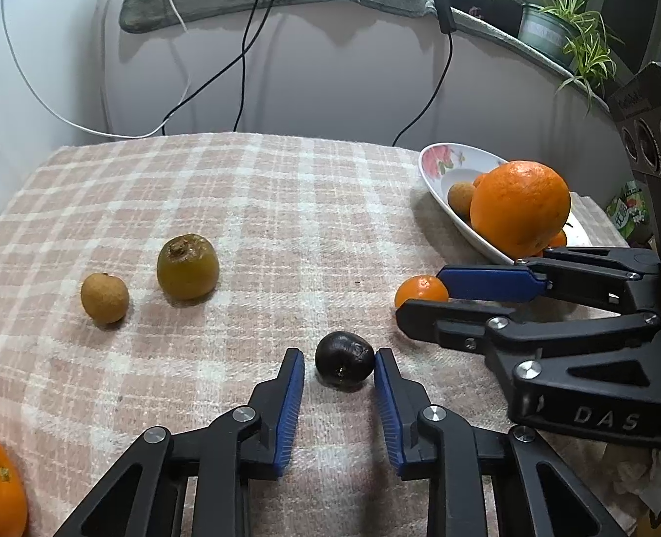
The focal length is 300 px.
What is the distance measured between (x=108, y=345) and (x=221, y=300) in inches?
2.59

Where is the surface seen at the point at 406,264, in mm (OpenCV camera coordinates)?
(47, -2, 183)

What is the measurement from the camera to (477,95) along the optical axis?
396mm

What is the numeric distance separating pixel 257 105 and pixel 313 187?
0.270 m

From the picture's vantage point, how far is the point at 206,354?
4.88 inches

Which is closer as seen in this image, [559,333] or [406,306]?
[559,333]

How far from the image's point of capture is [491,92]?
1.278 ft

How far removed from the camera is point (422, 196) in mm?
241

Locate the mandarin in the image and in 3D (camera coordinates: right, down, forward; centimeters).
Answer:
[421,290], at (4.5, 1.1, 14.4)

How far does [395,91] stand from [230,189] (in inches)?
13.06

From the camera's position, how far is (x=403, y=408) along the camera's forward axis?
0.262ft

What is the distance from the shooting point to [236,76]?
35.2 centimetres

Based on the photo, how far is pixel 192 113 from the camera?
0.380 metres

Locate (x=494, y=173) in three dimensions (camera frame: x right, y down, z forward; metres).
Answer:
(0.104, -0.062, 0.164)

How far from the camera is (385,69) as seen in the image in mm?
365

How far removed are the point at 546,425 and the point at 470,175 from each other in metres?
0.249

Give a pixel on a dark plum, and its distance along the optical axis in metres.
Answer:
[344, 359], 0.114 metres

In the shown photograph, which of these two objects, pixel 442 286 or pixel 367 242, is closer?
pixel 442 286

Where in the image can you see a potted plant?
(548,29)

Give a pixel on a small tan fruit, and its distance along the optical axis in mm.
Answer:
(105,298), 111 mm

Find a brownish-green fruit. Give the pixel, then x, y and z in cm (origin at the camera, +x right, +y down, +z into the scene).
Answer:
(188, 267), at (-6.6, -0.1, 12.8)

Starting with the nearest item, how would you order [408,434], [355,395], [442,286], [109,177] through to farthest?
1. [408,434]
2. [355,395]
3. [442,286]
4. [109,177]
